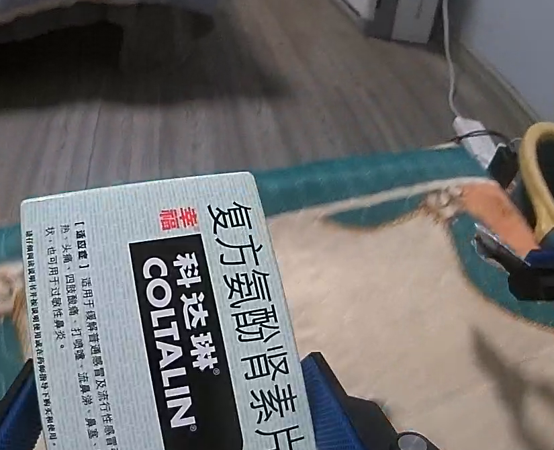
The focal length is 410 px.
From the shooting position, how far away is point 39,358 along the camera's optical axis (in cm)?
8.2

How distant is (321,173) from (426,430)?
0.19 metres

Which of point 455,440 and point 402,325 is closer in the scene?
point 455,440

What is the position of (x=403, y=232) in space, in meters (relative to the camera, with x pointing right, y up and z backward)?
(0.093, -0.004, -0.291)

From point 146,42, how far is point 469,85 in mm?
844

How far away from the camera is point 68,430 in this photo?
7.7 centimetres

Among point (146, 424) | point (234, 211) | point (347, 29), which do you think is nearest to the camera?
point (146, 424)

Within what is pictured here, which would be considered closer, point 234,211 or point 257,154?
point 234,211

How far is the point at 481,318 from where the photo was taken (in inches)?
10.14

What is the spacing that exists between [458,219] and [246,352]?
25.3cm

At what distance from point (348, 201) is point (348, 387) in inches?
5.16

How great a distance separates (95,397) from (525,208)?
15.38 inches

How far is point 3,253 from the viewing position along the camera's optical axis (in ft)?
0.74

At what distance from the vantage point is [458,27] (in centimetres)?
106.0

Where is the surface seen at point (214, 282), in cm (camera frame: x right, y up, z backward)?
(-1.6, -1.5, -10.8)

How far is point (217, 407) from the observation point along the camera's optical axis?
0.10 metres

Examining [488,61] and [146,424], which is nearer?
[146,424]

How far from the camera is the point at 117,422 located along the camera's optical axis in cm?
8.3

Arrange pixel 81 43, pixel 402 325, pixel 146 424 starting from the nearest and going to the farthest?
1. pixel 146 424
2. pixel 402 325
3. pixel 81 43

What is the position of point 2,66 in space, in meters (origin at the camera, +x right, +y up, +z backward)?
(-0.670, 0.431, -0.830)

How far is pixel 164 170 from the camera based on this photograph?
0.64 meters

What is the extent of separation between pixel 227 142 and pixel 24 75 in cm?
55.2

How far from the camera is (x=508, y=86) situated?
3.001ft
